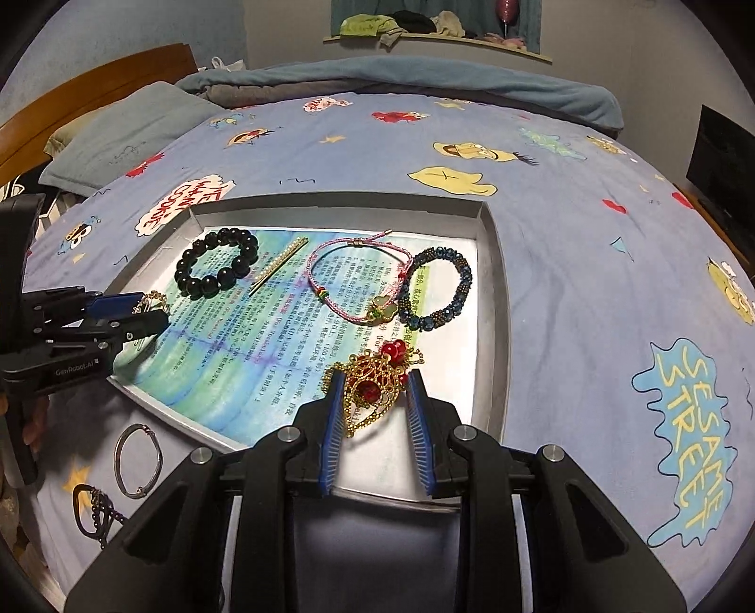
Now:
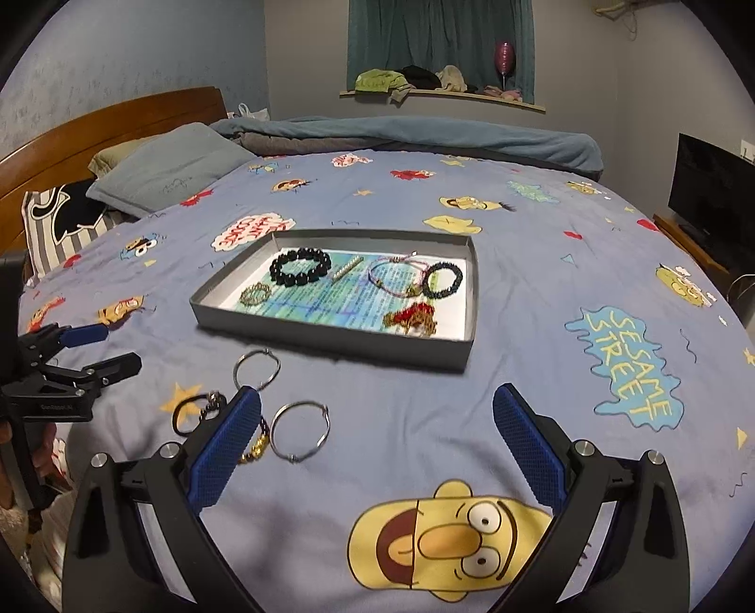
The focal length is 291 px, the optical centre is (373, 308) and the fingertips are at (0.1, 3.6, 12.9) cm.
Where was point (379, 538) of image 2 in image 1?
out of view
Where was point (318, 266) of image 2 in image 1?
[235, 260]
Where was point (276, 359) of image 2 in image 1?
[157, 446]
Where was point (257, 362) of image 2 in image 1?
[139, 446]
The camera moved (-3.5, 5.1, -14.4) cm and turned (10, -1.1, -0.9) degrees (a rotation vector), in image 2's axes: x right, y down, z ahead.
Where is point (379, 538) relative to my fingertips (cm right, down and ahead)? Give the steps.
In image 1: out of view, so can't triangulate
Depth by eye ~ 12.9 cm
Right of the camera ~ 0.3 cm
Down from the camera ~ 13.3 cm
Offset = (right, down, depth) - fingertips = (0.3, 13.3, 12.9) - (0.1, 3.6, 12.9) = (0.2, 9.7, 0.0) cm
Between the fingers? no
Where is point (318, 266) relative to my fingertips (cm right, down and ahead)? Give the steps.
In image 1: (235, 260)
Lens distortion: too large to triangulate
Depth by eye ~ 35.7 cm
Right of the camera ~ -6.9 cm
Down from the camera ~ -5.3 cm
Offset = (right, down, depth) - fingertips = (-6.9, -5.3, 35.7) - (0.1, 3.6, 12.9) = (-7.0, -8.9, 22.8) cm
Between the fingers? no
